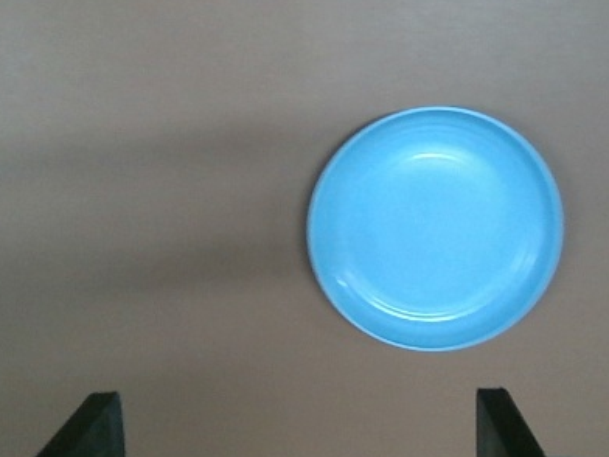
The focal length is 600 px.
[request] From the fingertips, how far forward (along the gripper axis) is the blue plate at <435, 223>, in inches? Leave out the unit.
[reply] 12.8
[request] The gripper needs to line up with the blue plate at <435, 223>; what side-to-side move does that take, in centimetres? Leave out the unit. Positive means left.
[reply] -9.1
